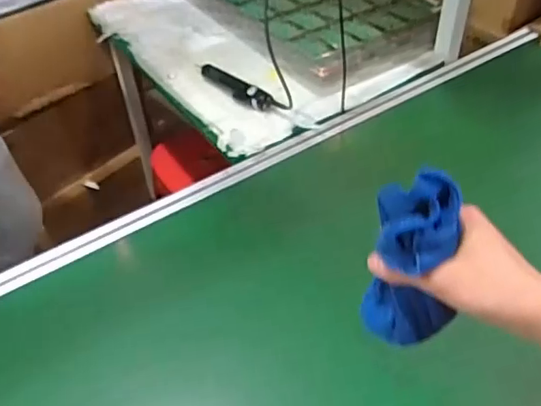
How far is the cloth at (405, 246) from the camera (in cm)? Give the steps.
Edge pixels: (423, 168), (411, 344)
Real size across the line of sight ≈ 13.0 cm
Apparent size = √((423 - 411)² + (344 - 168)²) = 176 px
Focal length ≈ 540 px
Distance = focal length · real size / apparent size = 540 · 13.0 / 176 = 39.9 cm
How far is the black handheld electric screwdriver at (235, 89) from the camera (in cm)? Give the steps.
Edge pixels: (201, 70), (271, 106)
Real size across the line of sight ≈ 16.6 cm
Apparent size = √((271 - 201)² + (106 - 70)²) = 79 px
Distance = focal length · real size / apparent size = 540 · 16.6 / 79 = 113.5 cm
